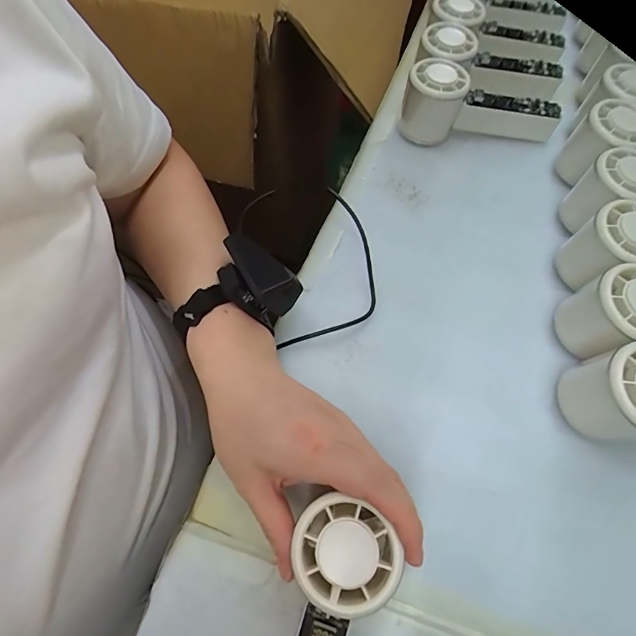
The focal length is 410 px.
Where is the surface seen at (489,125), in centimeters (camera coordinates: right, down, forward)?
(16.6, -18.7, 39.7)

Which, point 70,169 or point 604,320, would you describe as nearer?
point 70,169

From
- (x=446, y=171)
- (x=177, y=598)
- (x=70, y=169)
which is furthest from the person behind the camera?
(x=446, y=171)

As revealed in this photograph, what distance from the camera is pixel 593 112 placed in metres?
0.346

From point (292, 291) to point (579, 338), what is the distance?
0.685 ft

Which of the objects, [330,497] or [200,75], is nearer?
[330,497]

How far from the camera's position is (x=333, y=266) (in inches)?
14.00

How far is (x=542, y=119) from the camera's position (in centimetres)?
39.3

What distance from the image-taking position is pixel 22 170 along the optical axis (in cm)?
17.4

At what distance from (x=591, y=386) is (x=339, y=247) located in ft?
0.706

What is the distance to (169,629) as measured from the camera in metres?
0.243

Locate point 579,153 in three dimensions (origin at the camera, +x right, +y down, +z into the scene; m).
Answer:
(0.235, -0.147, 0.366)

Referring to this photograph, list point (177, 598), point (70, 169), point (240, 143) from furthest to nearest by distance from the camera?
point (240, 143), point (177, 598), point (70, 169)

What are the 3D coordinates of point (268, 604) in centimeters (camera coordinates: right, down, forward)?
(-3.0, 17.3, 24.7)

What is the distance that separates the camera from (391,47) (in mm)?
566

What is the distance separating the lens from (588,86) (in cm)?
41.7

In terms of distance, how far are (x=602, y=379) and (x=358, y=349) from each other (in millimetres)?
163

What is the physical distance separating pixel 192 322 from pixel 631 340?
284mm

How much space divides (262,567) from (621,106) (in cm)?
45.6

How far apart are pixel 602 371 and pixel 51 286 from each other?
325mm

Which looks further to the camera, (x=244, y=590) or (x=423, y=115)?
(x=423, y=115)

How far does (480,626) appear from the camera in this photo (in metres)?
0.236

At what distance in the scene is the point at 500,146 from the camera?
40.7 centimetres
